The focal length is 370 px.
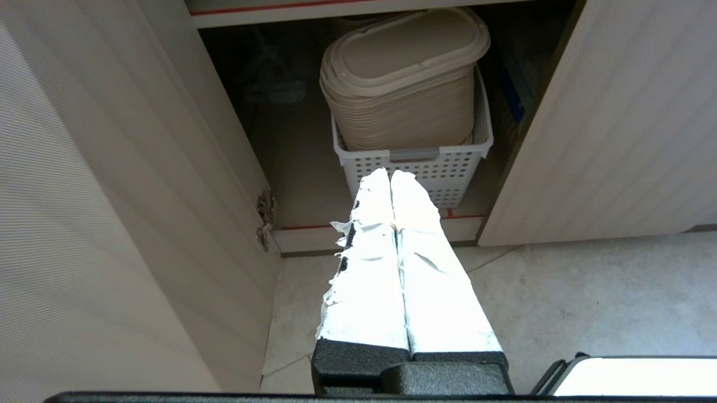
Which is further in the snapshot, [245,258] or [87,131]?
[245,258]

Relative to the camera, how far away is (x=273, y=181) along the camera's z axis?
815 mm

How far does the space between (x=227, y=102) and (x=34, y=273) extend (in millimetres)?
351

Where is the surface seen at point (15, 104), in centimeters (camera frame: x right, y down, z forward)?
(-21.9, -6.6, 22.9)

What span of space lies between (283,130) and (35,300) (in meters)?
0.712

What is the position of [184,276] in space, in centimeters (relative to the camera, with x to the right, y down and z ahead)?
(-19.4, 7.6, 40.1)

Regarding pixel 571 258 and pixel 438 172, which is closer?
pixel 438 172

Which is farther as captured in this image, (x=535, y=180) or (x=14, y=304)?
(x=535, y=180)

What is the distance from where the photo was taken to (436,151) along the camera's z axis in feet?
1.926

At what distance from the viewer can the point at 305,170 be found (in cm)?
82.6

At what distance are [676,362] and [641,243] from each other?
410mm

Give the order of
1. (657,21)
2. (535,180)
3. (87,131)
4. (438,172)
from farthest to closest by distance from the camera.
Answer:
(438,172) > (535,180) > (657,21) > (87,131)

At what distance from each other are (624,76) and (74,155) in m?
0.522

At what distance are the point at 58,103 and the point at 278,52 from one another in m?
0.796

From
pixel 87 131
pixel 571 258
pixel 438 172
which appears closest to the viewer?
pixel 87 131

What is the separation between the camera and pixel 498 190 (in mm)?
575

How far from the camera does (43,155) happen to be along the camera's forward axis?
0.807 ft

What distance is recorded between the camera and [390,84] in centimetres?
50.2

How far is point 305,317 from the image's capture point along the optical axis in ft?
2.388

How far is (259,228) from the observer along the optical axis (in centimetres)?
62.1

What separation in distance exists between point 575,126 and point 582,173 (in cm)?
11.9

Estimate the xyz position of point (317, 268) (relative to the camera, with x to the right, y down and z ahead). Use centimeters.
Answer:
(-9.0, 13.2, 78.2)

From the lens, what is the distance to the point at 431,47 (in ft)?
1.676
